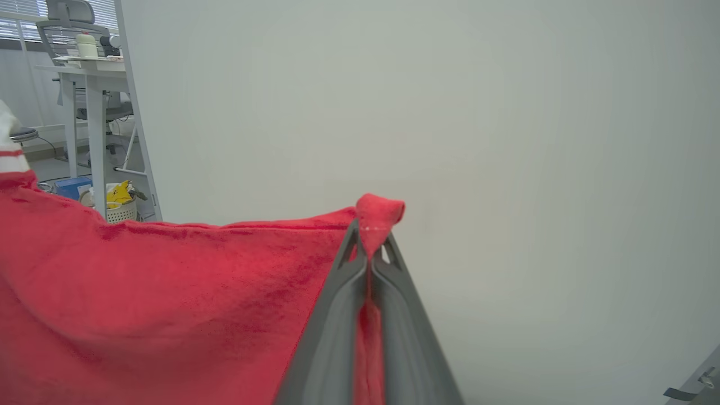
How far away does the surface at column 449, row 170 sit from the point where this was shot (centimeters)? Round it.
44 centimeters.
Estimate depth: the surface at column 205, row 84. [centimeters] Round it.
55 centimeters.
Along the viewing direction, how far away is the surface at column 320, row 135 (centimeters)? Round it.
50 centimeters.
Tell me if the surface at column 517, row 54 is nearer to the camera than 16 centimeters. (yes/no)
No.
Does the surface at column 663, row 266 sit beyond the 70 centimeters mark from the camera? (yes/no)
No.
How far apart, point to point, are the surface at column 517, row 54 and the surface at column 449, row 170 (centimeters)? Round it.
18 centimeters.
